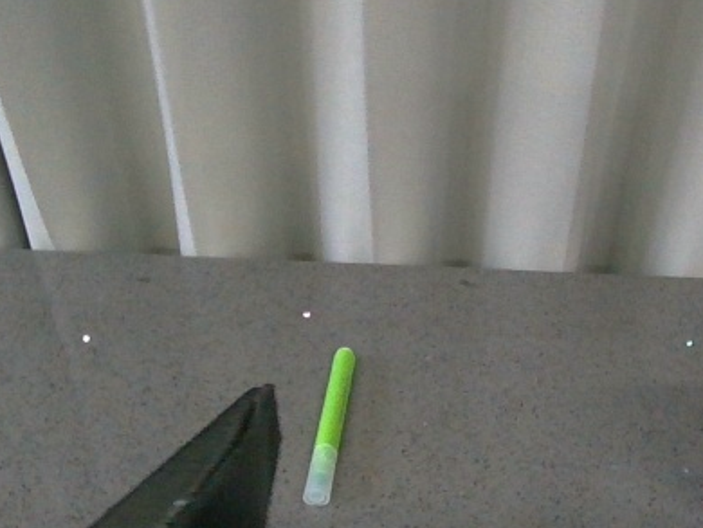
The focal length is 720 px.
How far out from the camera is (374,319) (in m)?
0.587

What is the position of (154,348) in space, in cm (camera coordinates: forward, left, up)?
(56.4, 14.7, -6.4)

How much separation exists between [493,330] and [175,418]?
0.810 ft

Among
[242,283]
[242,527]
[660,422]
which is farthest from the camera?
[242,283]

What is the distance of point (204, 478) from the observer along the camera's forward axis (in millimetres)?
80

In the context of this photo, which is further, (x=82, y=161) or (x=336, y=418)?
(x=82, y=161)

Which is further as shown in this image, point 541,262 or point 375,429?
point 541,262

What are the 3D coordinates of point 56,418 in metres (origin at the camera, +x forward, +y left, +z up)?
(0.503, 0.194, -0.103)

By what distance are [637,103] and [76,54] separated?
0.470 meters

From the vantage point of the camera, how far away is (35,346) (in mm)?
571

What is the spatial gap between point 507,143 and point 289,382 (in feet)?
0.879

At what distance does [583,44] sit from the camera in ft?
1.722

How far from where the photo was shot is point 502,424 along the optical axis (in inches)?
18.97

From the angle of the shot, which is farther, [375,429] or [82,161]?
[82,161]

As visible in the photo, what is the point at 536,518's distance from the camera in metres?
0.415

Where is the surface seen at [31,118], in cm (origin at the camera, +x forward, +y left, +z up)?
(61.3, 25.6, 11.8)

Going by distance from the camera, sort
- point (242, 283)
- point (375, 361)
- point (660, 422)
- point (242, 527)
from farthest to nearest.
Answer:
point (242, 283) > point (375, 361) > point (660, 422) > point (242, 527)

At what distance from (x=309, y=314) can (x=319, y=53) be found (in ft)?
0.690

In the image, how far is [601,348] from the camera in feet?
1.795

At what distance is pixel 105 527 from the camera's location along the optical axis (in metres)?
0.074

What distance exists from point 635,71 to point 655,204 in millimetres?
126

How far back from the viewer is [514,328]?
57.3 centimetres

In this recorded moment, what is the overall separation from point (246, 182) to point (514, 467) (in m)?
0.349
